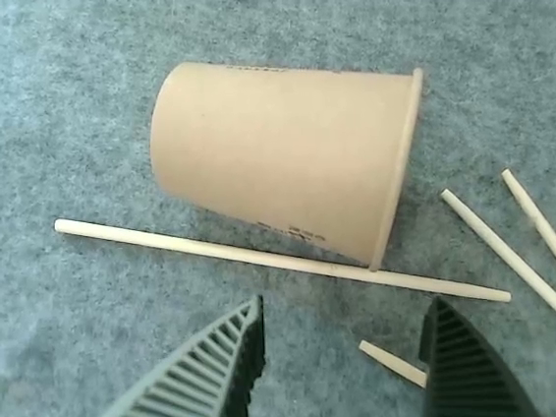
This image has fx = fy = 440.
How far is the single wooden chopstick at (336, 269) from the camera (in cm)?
17.6
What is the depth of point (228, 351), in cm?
10.4
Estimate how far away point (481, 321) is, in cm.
17.7
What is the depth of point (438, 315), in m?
0.12
